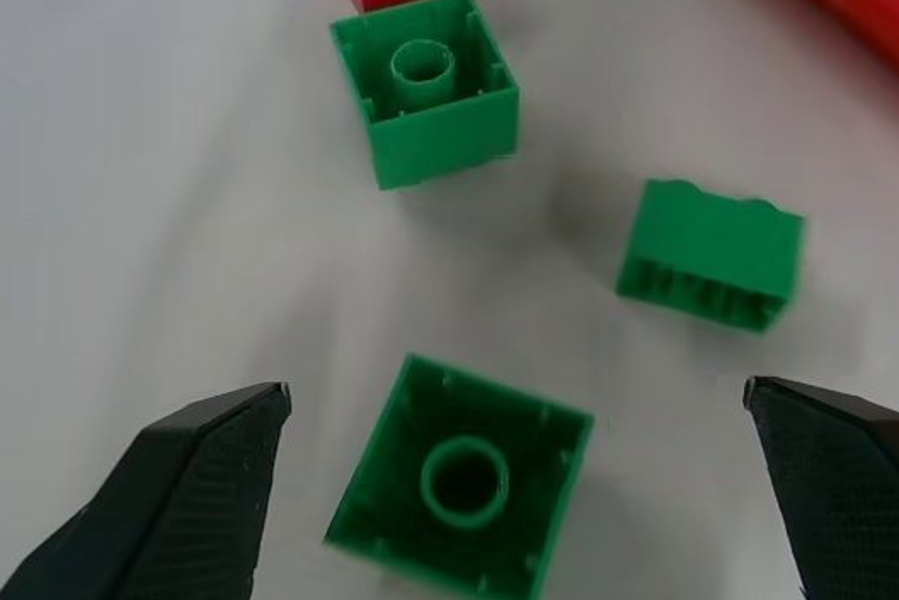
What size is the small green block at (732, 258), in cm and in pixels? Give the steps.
Real size ≈ 3.1 cm
Opposite edges: (634, 232), (795, 276)
Size in pixels = √((795 - 634)² + (276 - 232)²) = 167 px
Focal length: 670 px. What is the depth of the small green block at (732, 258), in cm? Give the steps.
Depth = focal length · real size / size in pixels = 670 · 3.1 / 167 = 12.4 cm
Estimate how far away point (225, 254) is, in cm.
14.7
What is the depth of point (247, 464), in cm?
8.5
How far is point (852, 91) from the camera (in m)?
0.17
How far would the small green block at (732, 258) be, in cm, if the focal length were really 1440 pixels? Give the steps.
Depth = focal length · real size / size in pixels = 1440 · 3.1 / 167 = 26.7 cm
